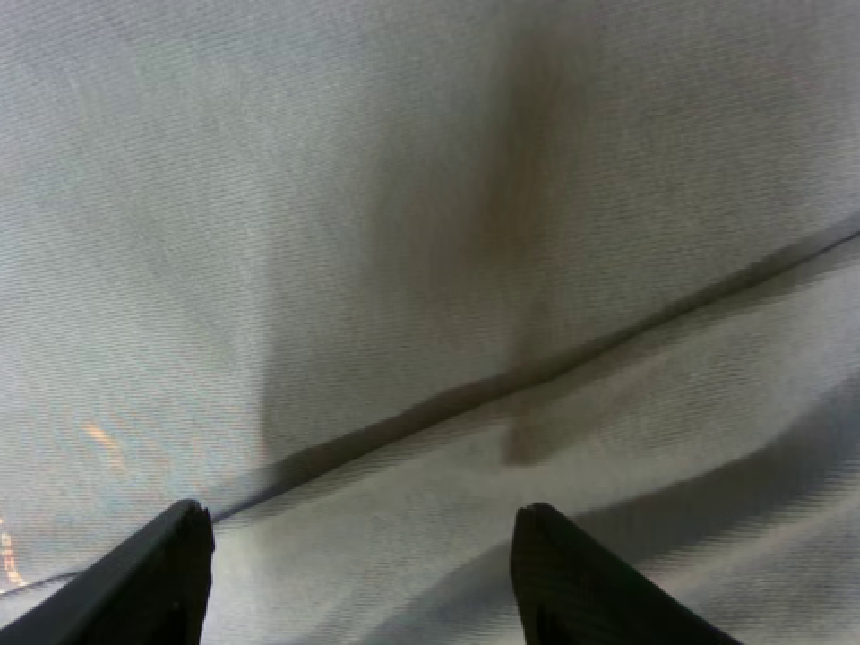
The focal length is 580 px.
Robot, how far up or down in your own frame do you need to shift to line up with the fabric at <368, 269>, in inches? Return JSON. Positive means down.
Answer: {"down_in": -1.4}
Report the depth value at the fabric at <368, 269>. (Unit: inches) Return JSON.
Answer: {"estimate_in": 4.2}
